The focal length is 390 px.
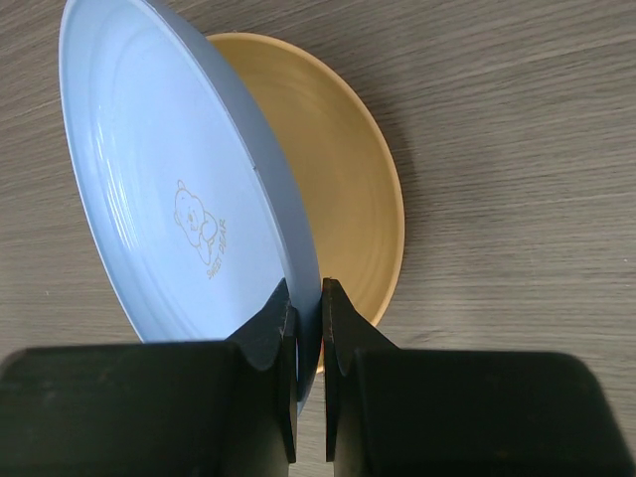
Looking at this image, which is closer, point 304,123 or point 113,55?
point 113,55

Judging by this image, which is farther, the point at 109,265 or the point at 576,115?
the point at 109,265

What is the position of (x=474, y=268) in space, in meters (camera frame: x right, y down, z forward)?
(0.080, 0.016, 0.200)

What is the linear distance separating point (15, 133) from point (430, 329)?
1.192 feet

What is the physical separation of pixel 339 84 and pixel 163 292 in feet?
0.508

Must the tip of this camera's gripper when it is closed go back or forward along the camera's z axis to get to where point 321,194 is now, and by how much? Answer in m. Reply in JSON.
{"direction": "forward", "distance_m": 0.067}

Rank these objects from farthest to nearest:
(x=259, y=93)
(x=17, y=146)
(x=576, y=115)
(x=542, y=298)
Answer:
(x=17, y=146), (x=259, y=93), (x=542, y=298), (x=576, y=115)

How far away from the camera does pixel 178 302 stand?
0.227m

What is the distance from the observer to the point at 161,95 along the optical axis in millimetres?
166

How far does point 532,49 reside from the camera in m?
0.170

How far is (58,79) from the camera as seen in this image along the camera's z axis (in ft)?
0.953

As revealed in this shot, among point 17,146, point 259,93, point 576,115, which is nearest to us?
point 576,115

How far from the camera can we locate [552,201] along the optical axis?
18.0 centimetres

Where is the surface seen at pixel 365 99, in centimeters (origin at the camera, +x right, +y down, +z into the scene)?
(2.4, -7.3, 20.4)

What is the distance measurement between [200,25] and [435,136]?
15.6 centimetres

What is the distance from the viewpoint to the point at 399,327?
0.735ft

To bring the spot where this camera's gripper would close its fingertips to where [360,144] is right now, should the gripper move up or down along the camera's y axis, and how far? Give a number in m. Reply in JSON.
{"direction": "up", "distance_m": 0.065}

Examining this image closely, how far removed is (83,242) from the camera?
0.319 metres

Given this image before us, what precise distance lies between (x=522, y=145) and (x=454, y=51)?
0.179ft

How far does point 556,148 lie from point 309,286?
0.448 ft

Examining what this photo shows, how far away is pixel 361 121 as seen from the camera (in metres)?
0.190

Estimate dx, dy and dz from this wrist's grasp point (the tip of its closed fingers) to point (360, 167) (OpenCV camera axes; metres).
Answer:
(0.024, -0.054, 0.051)

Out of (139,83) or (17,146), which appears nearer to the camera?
(139,83)

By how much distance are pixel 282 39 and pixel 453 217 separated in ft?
0.441

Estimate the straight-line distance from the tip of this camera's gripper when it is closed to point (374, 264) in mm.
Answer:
64

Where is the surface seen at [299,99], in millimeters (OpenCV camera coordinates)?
(-11, -74, 207)

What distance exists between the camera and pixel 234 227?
0.170m
